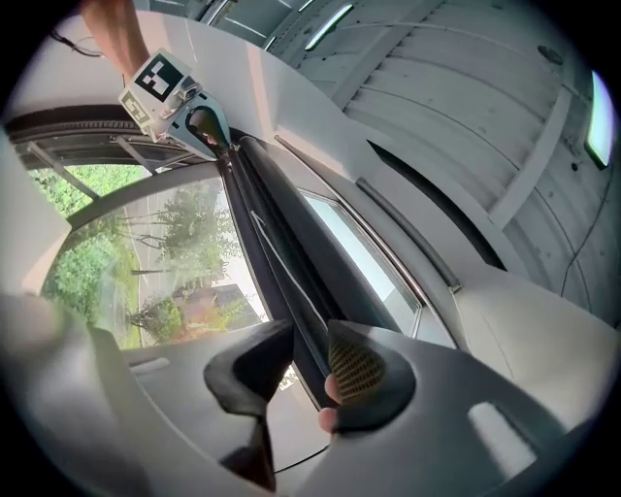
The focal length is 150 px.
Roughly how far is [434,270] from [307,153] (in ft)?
2.413

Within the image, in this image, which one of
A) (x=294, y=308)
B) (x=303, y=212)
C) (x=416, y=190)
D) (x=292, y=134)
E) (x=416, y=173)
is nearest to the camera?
(x=294, y=308)

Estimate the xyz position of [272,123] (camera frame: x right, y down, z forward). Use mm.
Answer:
(-112, -385, 369)

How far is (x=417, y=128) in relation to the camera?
79.2 cm

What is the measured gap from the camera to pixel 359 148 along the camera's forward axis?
1.971 ft

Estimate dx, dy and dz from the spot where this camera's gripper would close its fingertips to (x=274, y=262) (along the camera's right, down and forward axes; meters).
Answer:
(-0.032, -0.037, 0.060)

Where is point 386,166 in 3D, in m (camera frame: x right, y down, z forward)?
(0.439, -0.461, 0.710)

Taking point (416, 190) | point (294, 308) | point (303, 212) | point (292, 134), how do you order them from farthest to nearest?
1. point (416, 190)
2. point (292, 134)
3. point (303, 212)
4. point (294, 308)

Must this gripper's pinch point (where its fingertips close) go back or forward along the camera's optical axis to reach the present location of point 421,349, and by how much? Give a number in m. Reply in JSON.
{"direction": "back", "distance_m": 0.056}

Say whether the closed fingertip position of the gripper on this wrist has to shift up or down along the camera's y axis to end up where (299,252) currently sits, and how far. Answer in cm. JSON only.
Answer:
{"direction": "up", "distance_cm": 4.8}

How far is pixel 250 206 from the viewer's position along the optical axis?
0.218m

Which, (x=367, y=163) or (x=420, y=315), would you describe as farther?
(x=367, y=163)

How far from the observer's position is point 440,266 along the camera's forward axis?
54.1 centimetres

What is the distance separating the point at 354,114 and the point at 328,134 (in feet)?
3.926

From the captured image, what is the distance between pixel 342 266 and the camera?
153mm

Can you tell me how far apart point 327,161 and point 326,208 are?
0.260 metres

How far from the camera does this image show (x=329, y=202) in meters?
0.848

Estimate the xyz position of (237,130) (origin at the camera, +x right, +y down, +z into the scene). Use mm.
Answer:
(-206, -343, 336)

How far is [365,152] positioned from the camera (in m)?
0.641

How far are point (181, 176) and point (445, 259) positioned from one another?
3.445ft

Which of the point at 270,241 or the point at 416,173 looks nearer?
the point at 270,241

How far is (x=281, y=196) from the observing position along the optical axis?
0.215m

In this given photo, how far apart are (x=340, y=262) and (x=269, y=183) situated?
0.176m

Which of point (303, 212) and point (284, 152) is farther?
point (284, 152)

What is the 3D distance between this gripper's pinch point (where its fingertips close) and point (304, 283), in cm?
5.0

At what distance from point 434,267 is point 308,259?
70.5 centimetres

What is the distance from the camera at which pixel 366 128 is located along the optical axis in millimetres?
903
